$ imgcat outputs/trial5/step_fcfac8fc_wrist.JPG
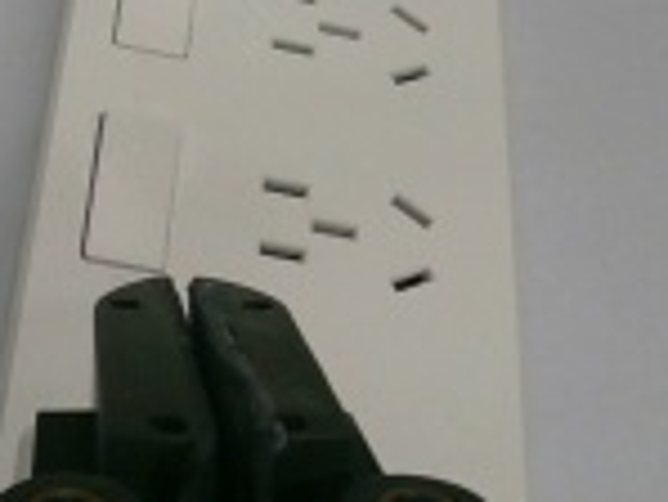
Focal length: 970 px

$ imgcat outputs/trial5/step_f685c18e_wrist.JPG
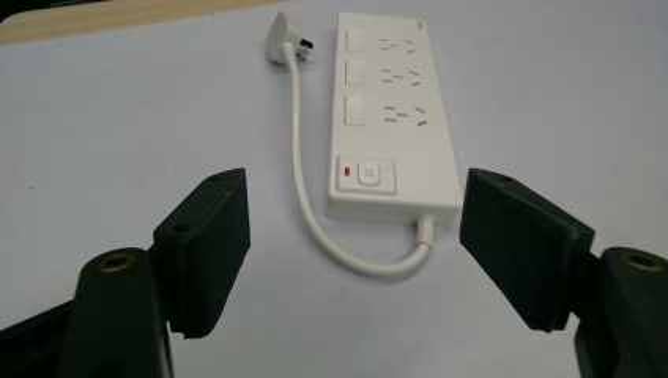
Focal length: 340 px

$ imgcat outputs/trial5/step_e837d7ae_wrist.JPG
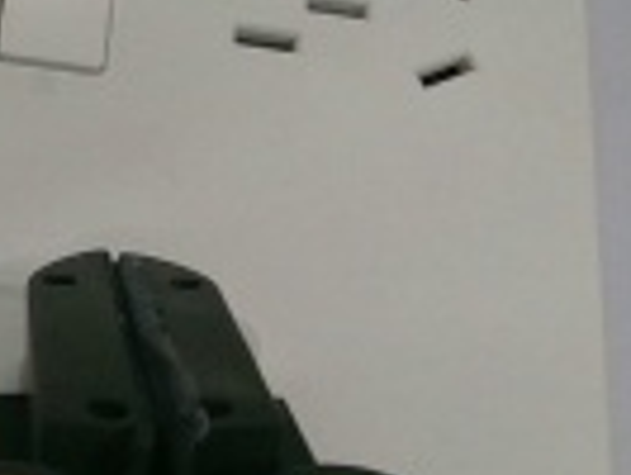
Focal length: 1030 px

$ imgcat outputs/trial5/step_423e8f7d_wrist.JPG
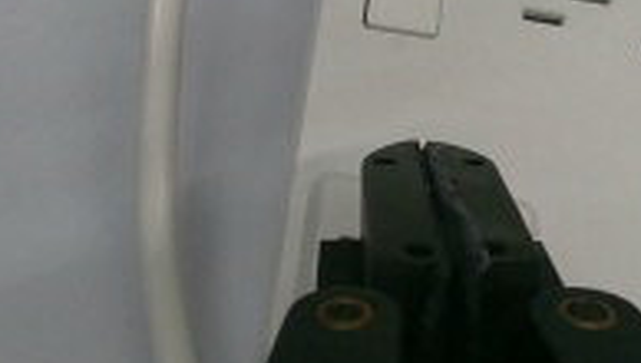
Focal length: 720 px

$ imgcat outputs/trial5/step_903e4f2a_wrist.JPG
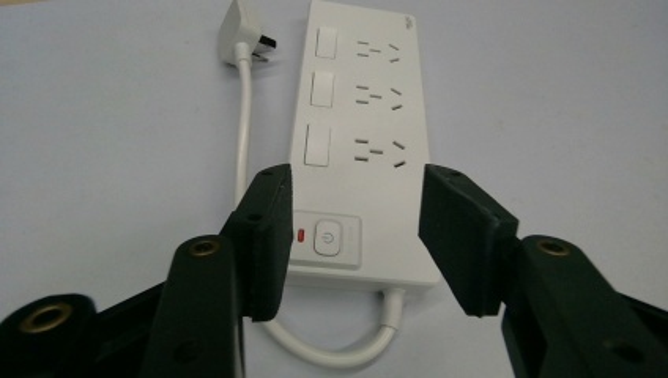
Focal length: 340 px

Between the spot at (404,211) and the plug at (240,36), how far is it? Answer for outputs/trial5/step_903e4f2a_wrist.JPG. Around 162 millimeters.
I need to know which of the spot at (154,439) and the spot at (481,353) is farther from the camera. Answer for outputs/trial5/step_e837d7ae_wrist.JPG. The spot at (481,353) is the more distant one.
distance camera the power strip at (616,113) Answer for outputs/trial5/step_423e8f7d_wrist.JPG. Roughly 127 millimeters from the viewpoint.
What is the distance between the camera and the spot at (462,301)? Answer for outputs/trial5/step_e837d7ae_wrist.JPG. Somewhere near 129 millimeters.
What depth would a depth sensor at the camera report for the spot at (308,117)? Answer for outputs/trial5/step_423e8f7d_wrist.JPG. Around 125 millimeters.
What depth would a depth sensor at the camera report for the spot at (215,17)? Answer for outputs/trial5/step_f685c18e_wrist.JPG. Depth: 348 millimeters.
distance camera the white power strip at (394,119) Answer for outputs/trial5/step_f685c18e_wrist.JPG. Somewhere near 250 millimeters.
